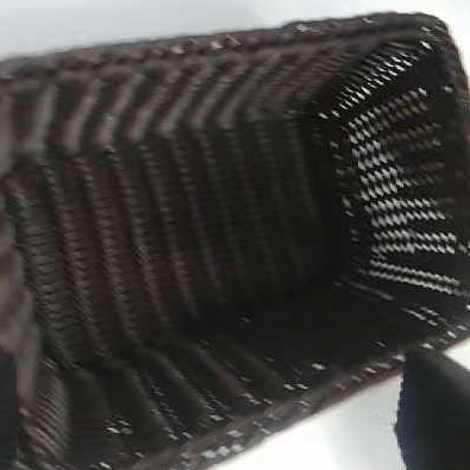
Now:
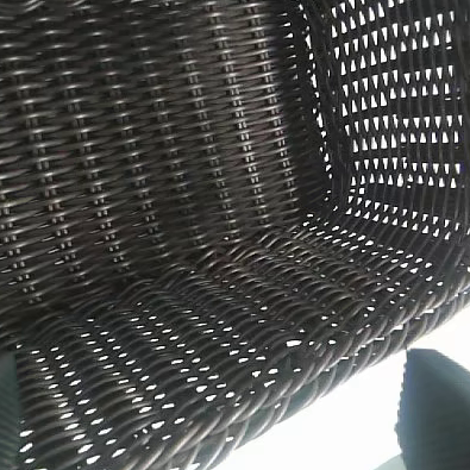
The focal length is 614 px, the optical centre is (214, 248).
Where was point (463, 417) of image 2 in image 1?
on the gripper
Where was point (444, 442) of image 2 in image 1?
on the gripper
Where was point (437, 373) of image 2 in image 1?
on the gripper
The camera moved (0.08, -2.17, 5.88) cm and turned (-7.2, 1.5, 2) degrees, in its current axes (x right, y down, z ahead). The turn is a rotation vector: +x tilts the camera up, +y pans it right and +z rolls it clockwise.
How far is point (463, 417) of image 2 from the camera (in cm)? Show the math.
Match in image 1: it moves with the camera, so can't triangulate
Depth ≈ 10.3 cm
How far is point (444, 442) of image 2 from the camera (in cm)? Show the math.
Match in image 1: it moves with the camera, so can't triangulate
Depth ≈ 10.9 cm
